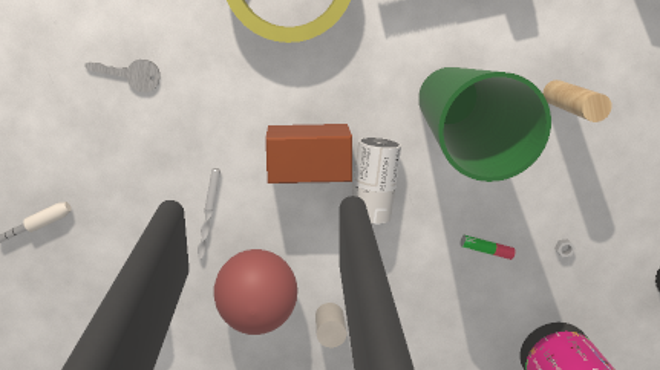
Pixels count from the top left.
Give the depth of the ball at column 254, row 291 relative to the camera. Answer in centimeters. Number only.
44.5

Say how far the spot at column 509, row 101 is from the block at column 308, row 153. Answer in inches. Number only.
5.6

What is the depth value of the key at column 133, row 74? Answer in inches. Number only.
17.7

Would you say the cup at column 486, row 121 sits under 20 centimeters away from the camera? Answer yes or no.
no

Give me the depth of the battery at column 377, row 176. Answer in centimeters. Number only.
45.5

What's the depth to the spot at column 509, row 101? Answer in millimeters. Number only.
412

